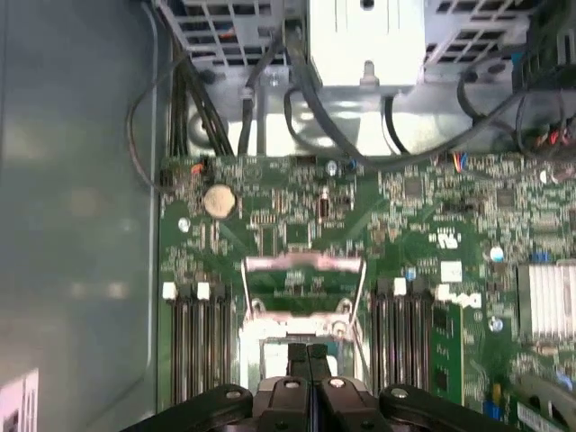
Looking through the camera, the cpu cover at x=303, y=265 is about 22.5 cm away.
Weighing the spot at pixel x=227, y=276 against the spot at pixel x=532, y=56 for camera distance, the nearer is the spot at pixel x=532, y=56.
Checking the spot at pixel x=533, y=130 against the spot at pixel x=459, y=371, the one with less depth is the spot at pixel x=459, y=371.
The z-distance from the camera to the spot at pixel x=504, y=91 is 24.3 cm.
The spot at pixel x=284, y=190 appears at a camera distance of 22.8 cm.
